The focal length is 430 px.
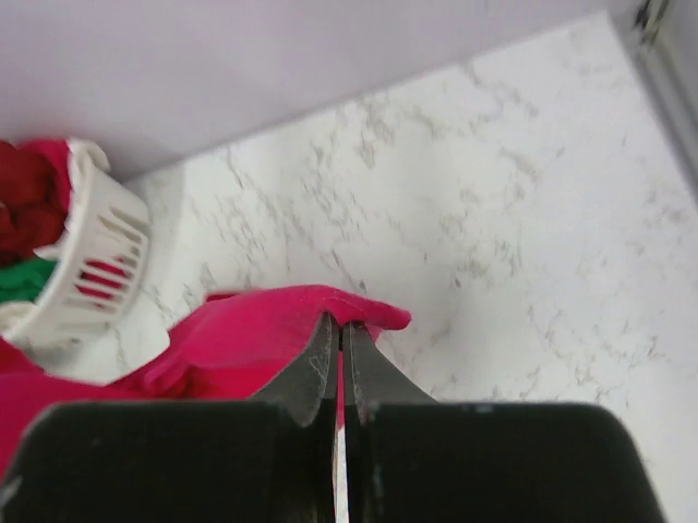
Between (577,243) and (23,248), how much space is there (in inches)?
31.48

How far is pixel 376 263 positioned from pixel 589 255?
26.4cm

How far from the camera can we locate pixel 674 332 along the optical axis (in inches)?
17.68

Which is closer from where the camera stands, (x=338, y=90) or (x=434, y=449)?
(x=434, y=449)

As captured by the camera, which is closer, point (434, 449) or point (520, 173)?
point (434, 449)

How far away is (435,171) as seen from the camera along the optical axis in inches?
23.88

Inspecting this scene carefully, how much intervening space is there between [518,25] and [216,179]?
535mm

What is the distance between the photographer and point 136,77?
61.7 cm

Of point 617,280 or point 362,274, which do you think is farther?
point 362,274

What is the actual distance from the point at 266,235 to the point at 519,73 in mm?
446

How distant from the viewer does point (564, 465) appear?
0.030 m

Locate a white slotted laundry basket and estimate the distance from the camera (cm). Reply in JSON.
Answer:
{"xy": [99, 262], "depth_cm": 64.8}

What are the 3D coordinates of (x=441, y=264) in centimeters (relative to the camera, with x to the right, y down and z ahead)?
(12.4, 0.2, 56.3)

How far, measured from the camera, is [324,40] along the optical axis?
23.33 inches

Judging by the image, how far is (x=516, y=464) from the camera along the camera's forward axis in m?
0.030

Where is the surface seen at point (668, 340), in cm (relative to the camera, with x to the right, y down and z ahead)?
(34.2, 8.3, 44.9)

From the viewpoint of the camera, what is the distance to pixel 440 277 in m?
0.558

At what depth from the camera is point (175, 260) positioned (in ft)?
2.399
